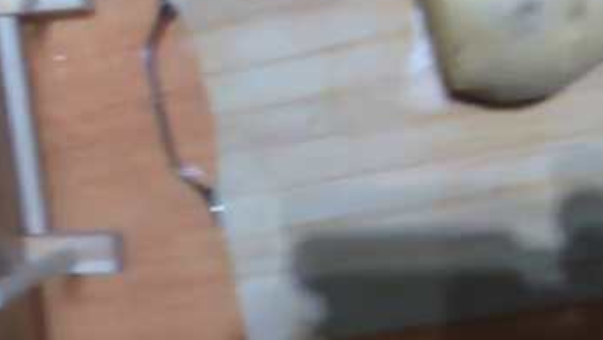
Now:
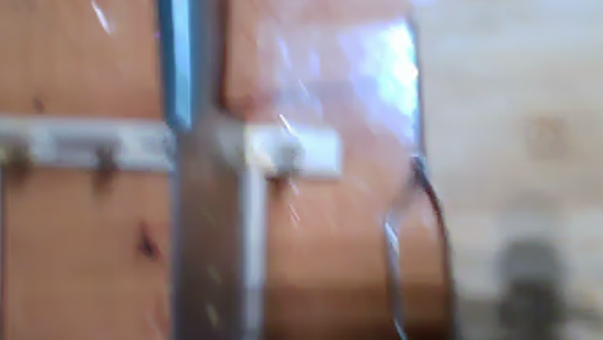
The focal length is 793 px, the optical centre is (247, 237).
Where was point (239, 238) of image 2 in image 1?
[0, 86]
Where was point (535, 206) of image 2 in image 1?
[278, 15]
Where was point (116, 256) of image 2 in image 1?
out of view
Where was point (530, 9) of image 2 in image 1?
out of view
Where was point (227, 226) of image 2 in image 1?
out of view
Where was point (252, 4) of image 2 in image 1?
out of view
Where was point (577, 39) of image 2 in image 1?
out of view
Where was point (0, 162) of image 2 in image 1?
out of view
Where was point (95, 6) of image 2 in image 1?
out of view
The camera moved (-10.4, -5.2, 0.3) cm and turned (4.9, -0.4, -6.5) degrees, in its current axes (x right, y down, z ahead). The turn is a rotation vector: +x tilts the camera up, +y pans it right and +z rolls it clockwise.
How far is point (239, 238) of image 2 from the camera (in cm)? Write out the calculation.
In image 1: (0, 86)
Lens distortion: small
Corrected for the turn = (0, 86) rotated by (-4.9, 0.4, 6.5) degrees = (24, 129)
Disparity in x = 24 - 239 = -215 px
Pixels from centre = 24 - 247 = -223 px
Depth = (focal length · move right - pixels from centre · move ahead) / disparity = (793 · (-10.4) - (-223) · 0.3) / (-215) = (-8247.2 - (-66.9)) / (-215) = -8180.3 / (-215) = 38.0 cm
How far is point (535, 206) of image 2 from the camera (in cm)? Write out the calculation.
In image 1: (278, 15)
Lens distortion: small
Corrected for the turn = (278, 15) rotated by (-4.9, 0.4, 6.5) degrees = (304, 91)
Disparity in x = 304 - 535 = -231 px
Pixels from centre = 304 - 247 = 57 px
Depth = (focal length · move right - pixels from centre · move ahead) / disparity = (793 · (-10.4) - 57 · 0.3) / (-231) = (-8247.2 - 17.1) / (-231) = -8264.3 / (-231) = 35.8 cm
